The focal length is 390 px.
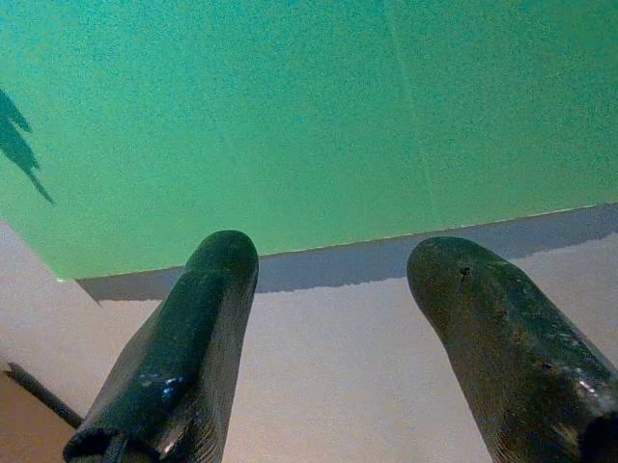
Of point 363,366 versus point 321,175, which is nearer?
point 321,175

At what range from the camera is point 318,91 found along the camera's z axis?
229mm

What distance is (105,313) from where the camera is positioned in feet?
1.540

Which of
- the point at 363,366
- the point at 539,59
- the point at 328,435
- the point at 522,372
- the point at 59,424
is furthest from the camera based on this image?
the point at 59,424

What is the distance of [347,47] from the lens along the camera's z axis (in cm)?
21.2

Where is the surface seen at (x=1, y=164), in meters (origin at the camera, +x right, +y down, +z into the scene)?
(-0.269, -0.053, 0.340)

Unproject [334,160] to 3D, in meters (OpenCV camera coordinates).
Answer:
(0.016, -0.042, 0.253)

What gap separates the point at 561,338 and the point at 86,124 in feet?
1.058

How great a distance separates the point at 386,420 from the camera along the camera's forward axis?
45.4cm

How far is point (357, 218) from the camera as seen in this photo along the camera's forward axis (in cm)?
27.4

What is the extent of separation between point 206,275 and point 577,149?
221 millimetres

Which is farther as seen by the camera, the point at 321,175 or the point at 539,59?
the point at 321,175

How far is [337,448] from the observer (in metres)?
0.529

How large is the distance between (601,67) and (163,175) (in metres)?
0.278

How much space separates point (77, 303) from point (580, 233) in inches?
20.21

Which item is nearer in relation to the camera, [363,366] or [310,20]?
[310,20]

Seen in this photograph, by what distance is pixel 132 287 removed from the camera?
0.416 m

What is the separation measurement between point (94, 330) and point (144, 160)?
31.9cm

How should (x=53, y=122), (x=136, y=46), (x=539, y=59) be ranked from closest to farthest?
1. (x=539, y=59)
2. (x=136, y=46)
3. (x=53, y=122)

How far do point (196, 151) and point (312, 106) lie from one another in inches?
3.71

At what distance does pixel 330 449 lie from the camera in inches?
21.09

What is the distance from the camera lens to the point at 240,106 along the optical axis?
0.248 meters

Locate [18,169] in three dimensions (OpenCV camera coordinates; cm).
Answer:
(-25.3, -4.9, 33.8)
